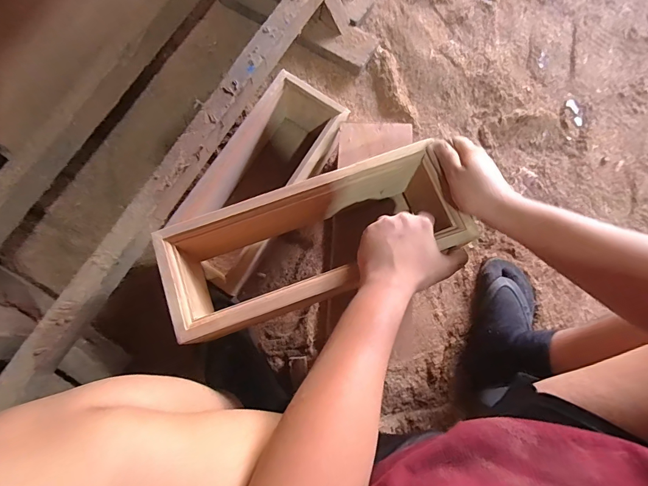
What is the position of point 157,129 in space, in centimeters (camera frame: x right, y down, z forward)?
(-35.2, -23.9, 75.6)

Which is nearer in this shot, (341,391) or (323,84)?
(341,391)

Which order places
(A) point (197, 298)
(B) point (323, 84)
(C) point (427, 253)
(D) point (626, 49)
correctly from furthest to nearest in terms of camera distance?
(D) point (626, 49) > (B) point (323, 84) > (A) point (197, 298) > (C) point (427, 253)

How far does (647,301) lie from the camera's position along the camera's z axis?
349 mm

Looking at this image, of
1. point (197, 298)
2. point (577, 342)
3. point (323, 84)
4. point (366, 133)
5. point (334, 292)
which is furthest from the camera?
point (323, 84)

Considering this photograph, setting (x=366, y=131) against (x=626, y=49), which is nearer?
(x=366, y=131)

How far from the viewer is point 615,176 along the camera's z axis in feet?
2.77

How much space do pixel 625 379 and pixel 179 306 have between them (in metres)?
0.50

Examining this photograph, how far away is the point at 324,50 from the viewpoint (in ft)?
2.66

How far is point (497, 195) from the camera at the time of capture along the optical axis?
0.43 meters

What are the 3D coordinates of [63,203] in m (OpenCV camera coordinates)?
(-0.491, -0.074, 0.665)

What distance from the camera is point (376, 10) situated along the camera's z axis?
0.86m

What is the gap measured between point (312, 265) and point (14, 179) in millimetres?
498

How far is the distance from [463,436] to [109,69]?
65.6cm

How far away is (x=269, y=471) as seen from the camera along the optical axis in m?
0.29

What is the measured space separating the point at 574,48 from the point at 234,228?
0.93 m

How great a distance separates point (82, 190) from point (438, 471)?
739 millimetres

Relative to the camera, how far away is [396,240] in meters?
0.43

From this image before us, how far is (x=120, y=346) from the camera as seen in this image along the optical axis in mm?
636

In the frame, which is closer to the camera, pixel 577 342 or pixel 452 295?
pixel 577 342

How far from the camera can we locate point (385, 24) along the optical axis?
0.85m

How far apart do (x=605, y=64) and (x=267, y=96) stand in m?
0.82

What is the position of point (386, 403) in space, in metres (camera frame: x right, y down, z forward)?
(0.112, 0.294, 0.682)
